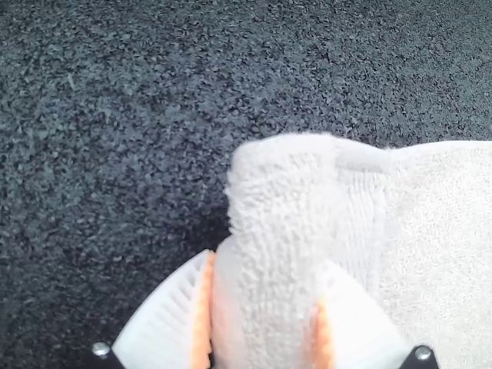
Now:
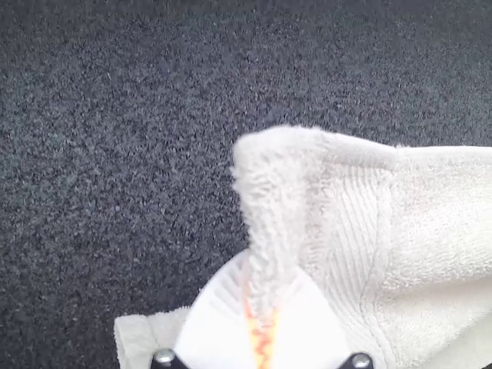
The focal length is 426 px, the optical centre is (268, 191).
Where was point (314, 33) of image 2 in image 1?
[414, 27]
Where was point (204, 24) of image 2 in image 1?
out of view
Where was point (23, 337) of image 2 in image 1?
out of view
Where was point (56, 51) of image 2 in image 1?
out of view
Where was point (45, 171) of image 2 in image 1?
out of view
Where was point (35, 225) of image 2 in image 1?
out of view
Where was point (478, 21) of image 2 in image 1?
out of view
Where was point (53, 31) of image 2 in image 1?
out of view
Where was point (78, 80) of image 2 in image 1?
[15, 95]
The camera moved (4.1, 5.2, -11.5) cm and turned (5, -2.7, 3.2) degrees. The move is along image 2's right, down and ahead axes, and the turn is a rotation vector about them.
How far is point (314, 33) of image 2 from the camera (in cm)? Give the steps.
In image 1: (414, 27)
Lens distortion: too large to triangulate
Depth ≈ 29.7 cm
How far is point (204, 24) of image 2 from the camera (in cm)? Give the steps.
In image 1: out of view, so can't triangulate
Depth ≈ 26.8 cm
